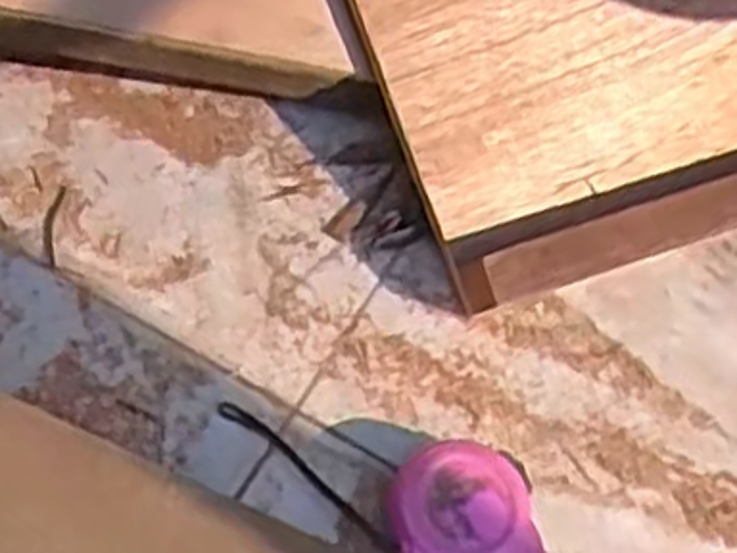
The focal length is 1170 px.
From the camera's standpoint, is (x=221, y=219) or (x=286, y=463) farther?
(x=221, y=219)

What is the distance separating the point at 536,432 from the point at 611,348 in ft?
0.264

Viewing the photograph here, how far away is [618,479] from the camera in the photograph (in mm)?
722

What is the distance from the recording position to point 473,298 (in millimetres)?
739

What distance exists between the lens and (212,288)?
0.753 metres

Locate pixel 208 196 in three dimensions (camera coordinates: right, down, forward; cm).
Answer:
(-11.0, -5.5, 79.4)

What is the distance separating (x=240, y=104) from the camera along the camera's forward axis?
82.4 centimetres

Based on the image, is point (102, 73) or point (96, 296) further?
point (102, 73)

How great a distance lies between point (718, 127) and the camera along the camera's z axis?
83.6cm

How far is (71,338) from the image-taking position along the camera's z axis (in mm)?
727

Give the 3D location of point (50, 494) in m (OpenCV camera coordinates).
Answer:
(-0.156, 0.107, 0.577)

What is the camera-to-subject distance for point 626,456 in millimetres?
731

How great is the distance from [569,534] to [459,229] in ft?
0.658

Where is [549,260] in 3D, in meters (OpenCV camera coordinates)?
(0.115, -0.011, 0.755)

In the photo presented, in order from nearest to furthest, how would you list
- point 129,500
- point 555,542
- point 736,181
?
point 129,500 < point 555,542 < point 736,181

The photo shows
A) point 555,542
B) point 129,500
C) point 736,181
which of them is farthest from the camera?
point 736,181

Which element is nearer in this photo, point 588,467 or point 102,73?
point 588,467

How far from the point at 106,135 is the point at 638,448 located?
410 millimetres

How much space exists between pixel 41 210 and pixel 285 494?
0.258 m

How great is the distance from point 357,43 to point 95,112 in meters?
0.196

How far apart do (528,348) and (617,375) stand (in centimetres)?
5.7

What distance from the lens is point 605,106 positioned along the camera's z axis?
0.812 metres

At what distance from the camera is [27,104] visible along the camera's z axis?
0.815 m
